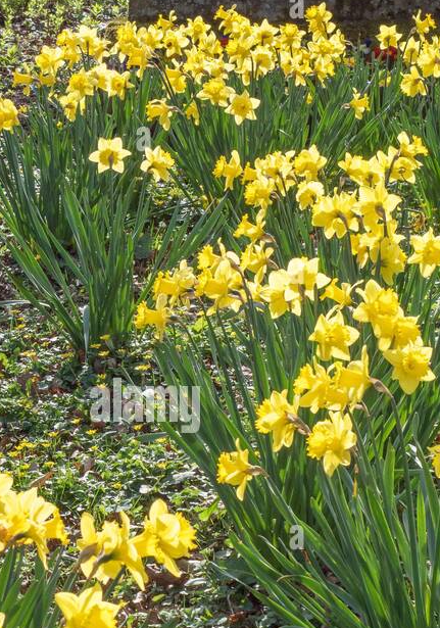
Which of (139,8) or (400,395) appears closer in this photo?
(400,395)

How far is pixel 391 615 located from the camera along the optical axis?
2374 mm

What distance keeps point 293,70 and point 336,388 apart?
3126 millimetres

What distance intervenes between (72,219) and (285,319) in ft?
3.29

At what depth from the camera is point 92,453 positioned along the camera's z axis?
381 cm

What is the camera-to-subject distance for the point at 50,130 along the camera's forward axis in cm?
473

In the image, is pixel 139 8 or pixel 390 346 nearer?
pixel 390 346

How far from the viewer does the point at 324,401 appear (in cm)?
251

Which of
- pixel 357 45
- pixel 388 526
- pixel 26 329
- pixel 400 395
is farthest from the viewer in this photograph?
pixel 357 45

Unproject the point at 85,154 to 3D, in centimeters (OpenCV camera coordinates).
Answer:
(-47, -55, 472)

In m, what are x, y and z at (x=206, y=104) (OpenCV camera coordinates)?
(-0.05, -0.78, 5.12)

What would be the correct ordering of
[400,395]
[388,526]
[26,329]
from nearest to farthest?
[388,526] → [400,395] → [26,329]

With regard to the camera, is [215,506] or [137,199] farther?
[137,199]

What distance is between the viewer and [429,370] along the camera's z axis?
2806 mm

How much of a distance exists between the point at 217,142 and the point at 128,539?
3.27 metres

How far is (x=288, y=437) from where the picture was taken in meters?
2.63

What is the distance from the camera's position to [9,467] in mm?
3703

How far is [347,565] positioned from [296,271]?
812 millimetres

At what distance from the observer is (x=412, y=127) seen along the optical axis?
520 cm

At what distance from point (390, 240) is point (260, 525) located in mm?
809

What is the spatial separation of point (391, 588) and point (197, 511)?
114cm

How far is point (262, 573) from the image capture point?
2.64m

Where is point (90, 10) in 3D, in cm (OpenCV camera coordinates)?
(-87, -201, 917)
